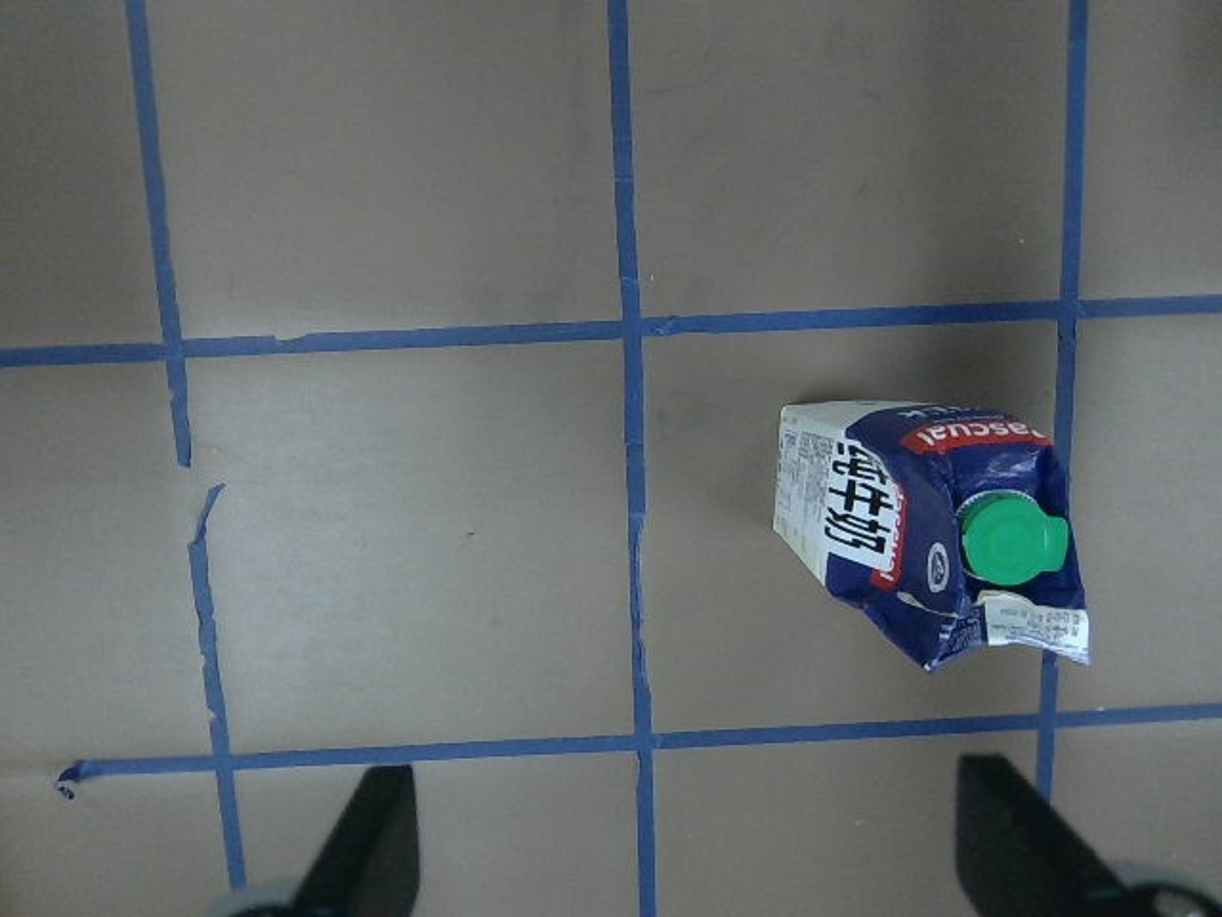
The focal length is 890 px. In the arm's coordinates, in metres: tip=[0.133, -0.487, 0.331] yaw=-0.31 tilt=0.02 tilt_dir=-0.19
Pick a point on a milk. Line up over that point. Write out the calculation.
Milk: at (919, 526)
Spot straight below the gripper: (625, 497)
Offset right in the picture ≈ 0.105 m
Offset up in the picture ≈ 0.010 m (as if seen from straight overhead; perspective puts the point's pixel below the landing spot)
Picture right, in the arm's axes = (cos(yaw), sin(yaw)) = (cos(-0.31), sin(-0.31)) = (0.952, -0.305)
Picture up, in the arm's axes = (-sin(yaw), cos(yaw)) = (0.305, 0.952)
Move = offset right × picture right + offset up × picture up = 0.105 × (0.952, -0.305) + 0.010 × (0.305, 0.952) = (0.103, -0.023) m
Goal = tip + move = (0.133, -0.487) + (0.103, -0.023) = (0.236, -0.510) m
Distance to move = √(0.103² + (-0.023)²) = 0.106 m
Already lined up (within 0.02 m)? 0.106 ≥ 0.02, so no
